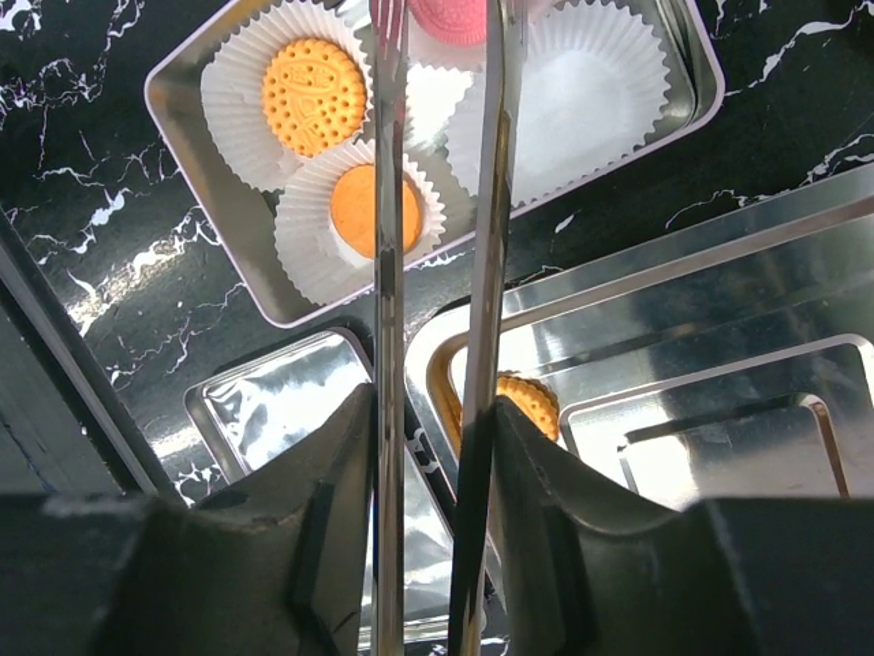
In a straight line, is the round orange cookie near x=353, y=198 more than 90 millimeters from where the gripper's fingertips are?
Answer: Yes.
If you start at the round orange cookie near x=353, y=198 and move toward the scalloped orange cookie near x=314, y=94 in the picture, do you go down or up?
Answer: up
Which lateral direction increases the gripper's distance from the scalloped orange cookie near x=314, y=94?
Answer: right
